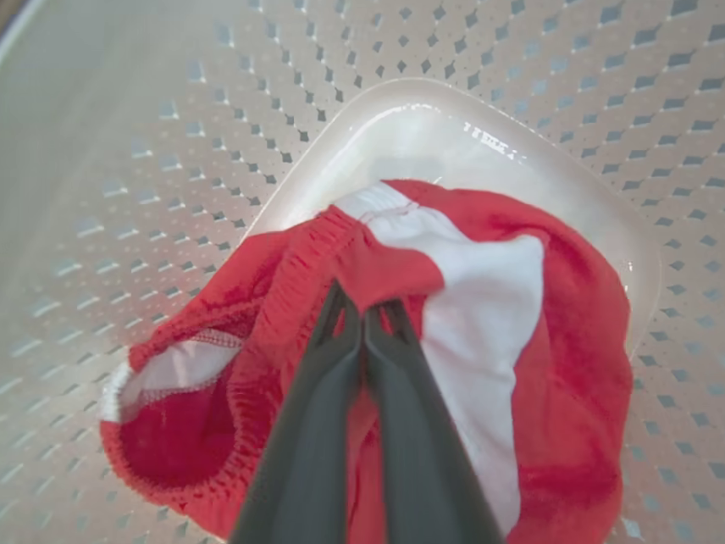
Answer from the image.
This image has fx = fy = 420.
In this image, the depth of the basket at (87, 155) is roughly 11.0 cm.
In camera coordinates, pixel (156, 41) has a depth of 10.3 cm.
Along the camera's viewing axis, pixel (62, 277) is 13.2 cm out.
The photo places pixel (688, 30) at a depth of 10.1 cm.
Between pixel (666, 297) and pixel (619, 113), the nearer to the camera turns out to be pixel (619, 113).
